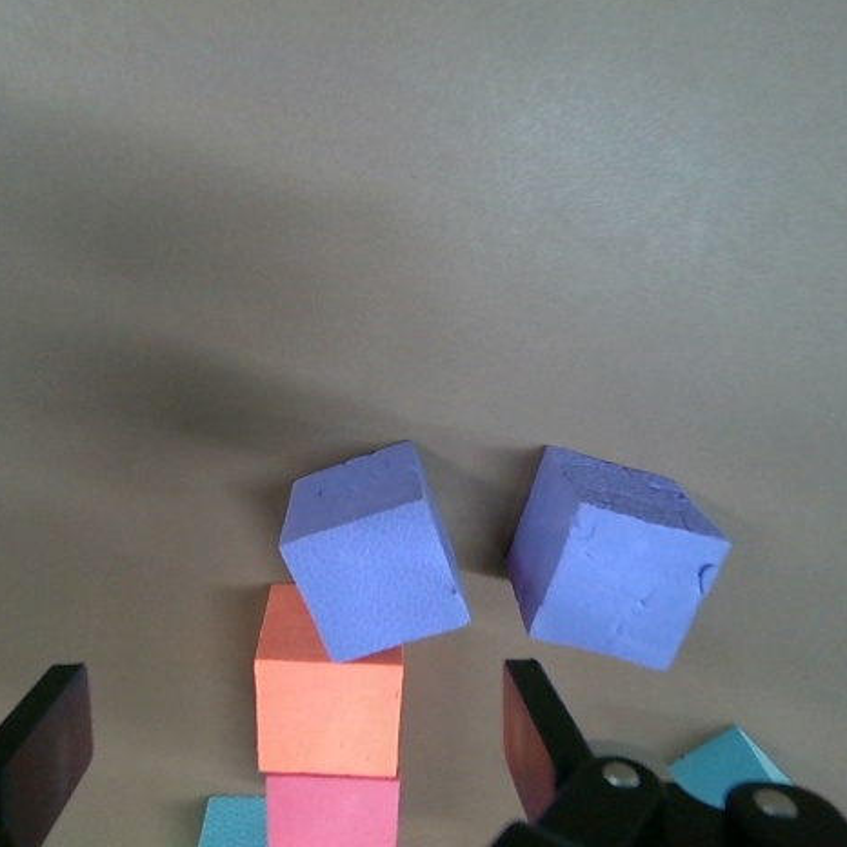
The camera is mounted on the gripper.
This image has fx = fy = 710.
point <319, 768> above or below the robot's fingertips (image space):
below
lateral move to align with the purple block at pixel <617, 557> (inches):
right by 4.5
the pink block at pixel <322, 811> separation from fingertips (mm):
187
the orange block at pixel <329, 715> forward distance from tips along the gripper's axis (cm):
12.1
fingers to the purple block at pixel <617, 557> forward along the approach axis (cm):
10.0
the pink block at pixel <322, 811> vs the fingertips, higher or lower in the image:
lower
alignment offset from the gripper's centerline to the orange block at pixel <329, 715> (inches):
right by 0.2 and down by 3.2
